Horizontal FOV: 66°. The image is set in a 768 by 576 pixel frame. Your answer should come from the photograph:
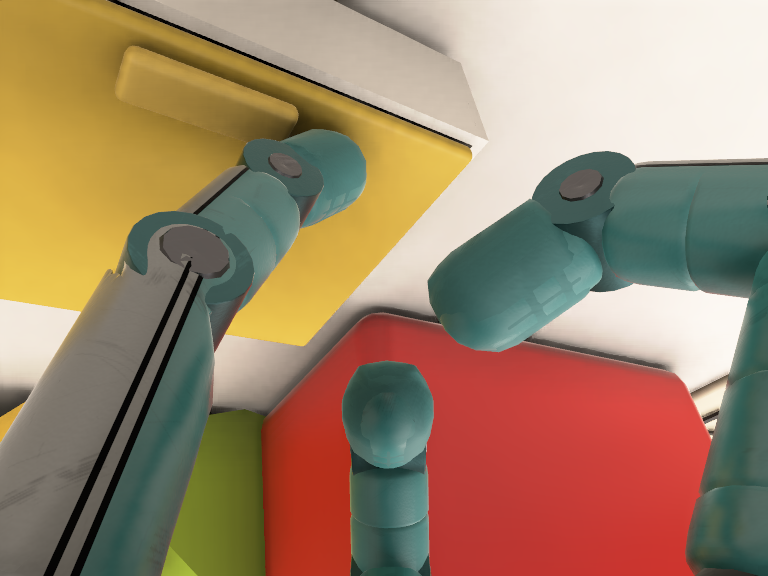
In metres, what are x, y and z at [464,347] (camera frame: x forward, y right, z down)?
(0.299, 0.041, 0.030)

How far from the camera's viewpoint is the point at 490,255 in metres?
0.094

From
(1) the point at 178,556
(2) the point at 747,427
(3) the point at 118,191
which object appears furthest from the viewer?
(1) the point at 178,556

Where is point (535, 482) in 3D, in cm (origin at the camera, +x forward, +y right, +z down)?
(27.3, 7.0, 9.0)

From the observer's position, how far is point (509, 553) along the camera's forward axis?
24.3 centimetres

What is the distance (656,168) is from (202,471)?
0.990 ft

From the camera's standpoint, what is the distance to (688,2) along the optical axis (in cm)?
17.8

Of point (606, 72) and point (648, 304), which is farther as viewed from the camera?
point (648, 304)

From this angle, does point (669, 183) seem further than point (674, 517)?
No

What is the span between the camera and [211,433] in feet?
1.122

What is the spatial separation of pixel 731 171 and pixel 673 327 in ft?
1.022

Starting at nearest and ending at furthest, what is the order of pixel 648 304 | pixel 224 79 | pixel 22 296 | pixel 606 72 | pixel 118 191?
pixel 224 79 < pixel 118 191 < pixel 22 296 < pixel 606 72 < pixel 648 304

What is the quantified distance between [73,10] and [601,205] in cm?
9.9

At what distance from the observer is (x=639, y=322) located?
13.71 inches

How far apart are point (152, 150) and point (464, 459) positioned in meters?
0.184

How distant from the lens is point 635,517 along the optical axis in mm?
296

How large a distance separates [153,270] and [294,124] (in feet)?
0.203

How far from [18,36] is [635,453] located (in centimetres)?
32.8

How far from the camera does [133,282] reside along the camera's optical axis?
0.077 m

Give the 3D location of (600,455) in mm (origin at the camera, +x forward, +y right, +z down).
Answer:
(309, 113, 87)

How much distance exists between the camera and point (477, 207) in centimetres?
24.2

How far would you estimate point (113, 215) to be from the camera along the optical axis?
0.152 meters
